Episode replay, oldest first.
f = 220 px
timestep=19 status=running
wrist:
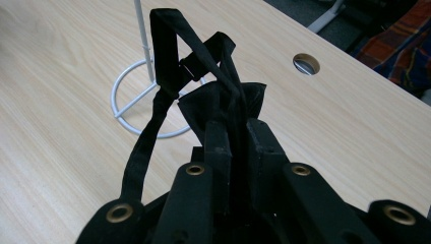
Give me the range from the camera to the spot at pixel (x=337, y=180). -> The depth is 295 mm.
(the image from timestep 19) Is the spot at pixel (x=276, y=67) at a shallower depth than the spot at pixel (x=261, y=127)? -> no
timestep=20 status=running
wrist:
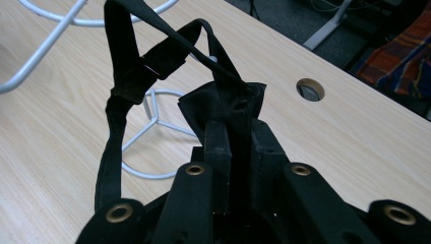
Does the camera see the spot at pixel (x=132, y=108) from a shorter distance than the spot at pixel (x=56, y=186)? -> no
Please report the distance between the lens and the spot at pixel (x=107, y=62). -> Maybe 361 mm.
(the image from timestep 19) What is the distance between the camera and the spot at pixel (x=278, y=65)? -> 377 mm.
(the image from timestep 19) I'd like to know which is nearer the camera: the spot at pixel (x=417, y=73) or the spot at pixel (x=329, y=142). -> That would be the spot at pixel (x=329, y=142).
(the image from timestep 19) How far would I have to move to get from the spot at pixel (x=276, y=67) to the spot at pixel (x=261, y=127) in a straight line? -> approx 309 mm
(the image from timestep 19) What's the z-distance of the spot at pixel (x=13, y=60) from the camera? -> Somewhere near 319 mm.
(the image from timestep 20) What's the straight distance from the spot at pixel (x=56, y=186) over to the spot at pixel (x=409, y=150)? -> Roughly 491 mm.
